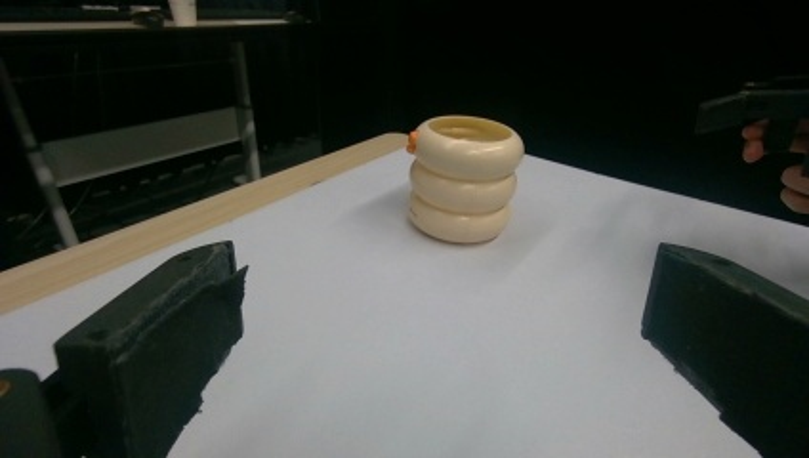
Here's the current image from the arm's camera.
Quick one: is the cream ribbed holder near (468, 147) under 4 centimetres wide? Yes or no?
no
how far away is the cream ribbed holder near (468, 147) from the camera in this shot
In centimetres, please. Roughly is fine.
That's 34 centimetres.
